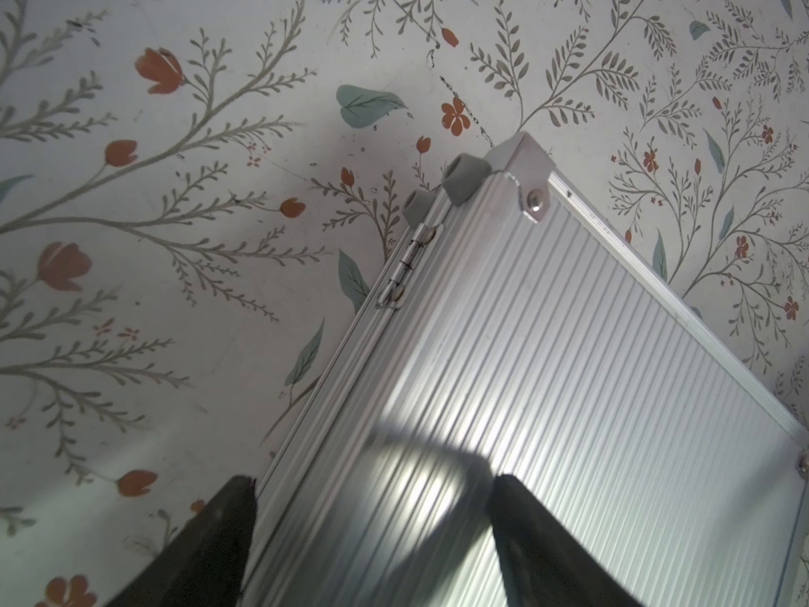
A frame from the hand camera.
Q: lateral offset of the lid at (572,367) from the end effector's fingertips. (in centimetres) Right: 6.0 cm
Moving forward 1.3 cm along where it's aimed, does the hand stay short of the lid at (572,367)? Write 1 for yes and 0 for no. 1
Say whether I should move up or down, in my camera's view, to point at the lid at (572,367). Up
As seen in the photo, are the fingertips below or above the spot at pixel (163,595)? Above
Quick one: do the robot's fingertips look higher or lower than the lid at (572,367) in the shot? Lower
